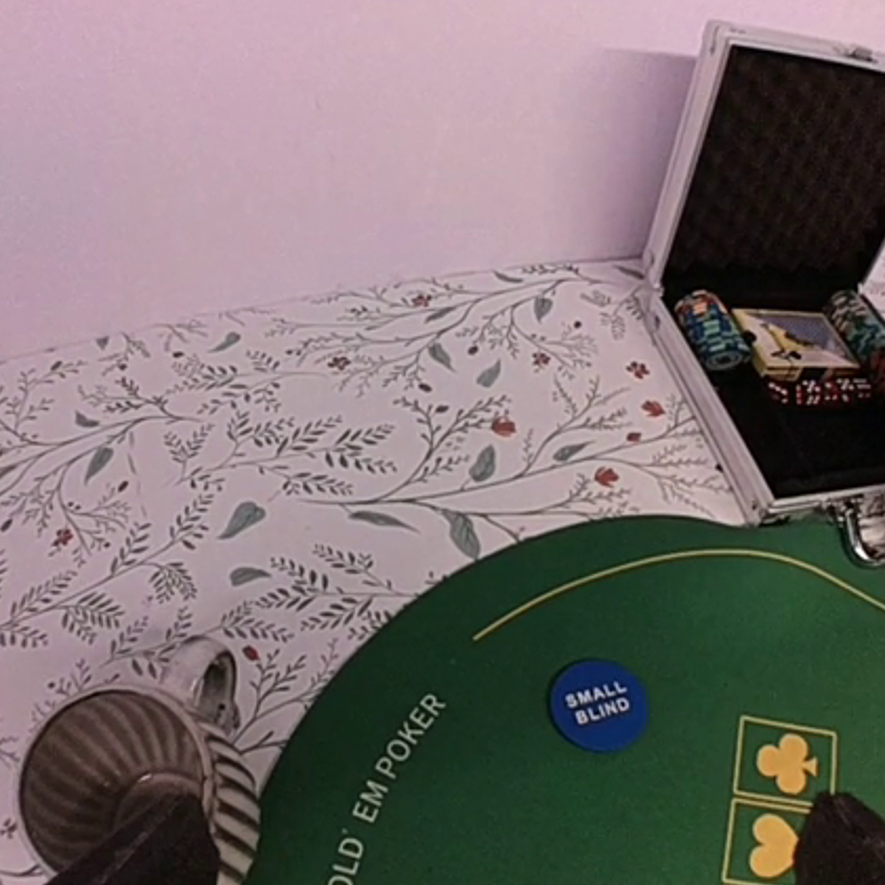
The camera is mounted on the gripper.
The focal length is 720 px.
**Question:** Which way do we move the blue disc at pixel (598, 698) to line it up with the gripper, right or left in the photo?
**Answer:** Left.

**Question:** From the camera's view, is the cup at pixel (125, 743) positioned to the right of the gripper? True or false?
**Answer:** False.

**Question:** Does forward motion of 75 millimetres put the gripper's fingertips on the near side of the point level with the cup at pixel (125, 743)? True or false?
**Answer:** True.

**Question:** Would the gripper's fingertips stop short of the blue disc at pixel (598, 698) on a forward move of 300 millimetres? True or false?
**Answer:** False.

